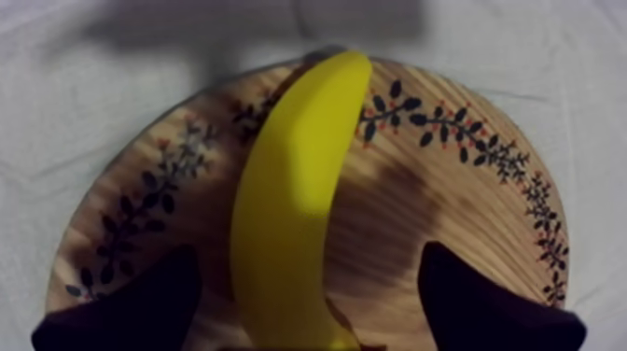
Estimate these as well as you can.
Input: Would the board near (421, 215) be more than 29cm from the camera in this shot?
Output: Nope
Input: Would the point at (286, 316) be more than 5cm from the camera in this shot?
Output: Yep
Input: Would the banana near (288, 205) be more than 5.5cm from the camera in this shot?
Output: Yep
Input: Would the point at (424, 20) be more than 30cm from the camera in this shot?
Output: Nope
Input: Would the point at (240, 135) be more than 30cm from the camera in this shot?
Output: Nope
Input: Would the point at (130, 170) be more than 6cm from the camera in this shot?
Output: Yep
